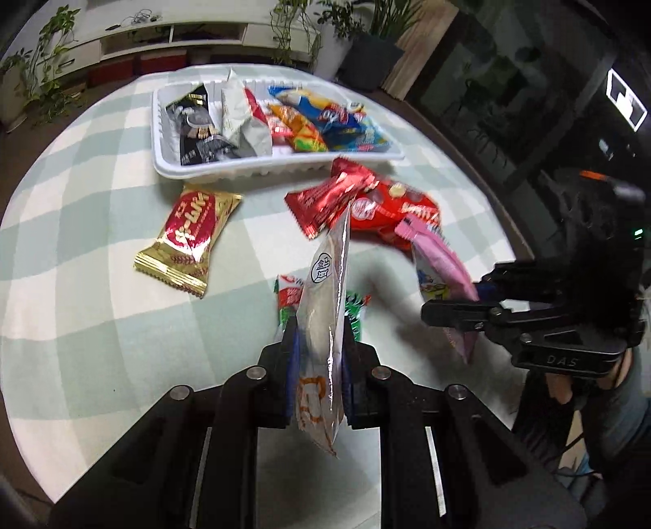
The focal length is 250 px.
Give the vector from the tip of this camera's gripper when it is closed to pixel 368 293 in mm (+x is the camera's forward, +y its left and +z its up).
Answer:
(62, -39, 9)

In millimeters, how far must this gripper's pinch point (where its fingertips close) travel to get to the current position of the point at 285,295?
36

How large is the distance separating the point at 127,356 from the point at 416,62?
2.717 m

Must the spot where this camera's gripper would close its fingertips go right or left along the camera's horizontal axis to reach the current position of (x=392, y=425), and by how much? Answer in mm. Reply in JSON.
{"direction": "right", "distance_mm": 21}

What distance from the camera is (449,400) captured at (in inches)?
2.48

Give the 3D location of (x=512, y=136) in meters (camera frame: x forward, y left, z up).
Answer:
(1.659, -1.886, 1.208)

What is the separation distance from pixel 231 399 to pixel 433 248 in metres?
0.123

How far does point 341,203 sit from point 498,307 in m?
0.141

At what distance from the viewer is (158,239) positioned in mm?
137

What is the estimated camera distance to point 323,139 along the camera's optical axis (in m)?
0.265

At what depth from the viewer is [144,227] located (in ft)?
0.496

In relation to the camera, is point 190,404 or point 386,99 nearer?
point 190,404

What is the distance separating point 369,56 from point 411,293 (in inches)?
82.53

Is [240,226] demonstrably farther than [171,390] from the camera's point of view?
Yes

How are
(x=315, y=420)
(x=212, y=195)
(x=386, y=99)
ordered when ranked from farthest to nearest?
1. (x=386, y=99)
2. (x=212, y=195)
3. (x=315, y=420)

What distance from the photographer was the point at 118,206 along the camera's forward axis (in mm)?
147

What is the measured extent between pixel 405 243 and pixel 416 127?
210.5 centimetres

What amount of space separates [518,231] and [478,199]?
6.493 ft

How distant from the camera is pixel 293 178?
228 millimetres

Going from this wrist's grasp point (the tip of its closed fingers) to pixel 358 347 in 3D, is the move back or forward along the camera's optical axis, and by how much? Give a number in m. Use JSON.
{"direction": "back", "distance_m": 0.035}

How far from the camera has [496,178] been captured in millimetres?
1812

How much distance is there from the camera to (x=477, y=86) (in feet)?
5.732

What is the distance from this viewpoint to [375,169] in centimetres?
28.9

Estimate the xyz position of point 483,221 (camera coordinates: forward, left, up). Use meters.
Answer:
(0.335, -0.263, 0.063)

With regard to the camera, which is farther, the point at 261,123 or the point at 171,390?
the point at 261,123

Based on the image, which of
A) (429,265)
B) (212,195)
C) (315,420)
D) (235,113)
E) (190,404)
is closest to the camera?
(190,404)

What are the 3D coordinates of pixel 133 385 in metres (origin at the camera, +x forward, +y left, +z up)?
(0.103, 0.106, -0.072)
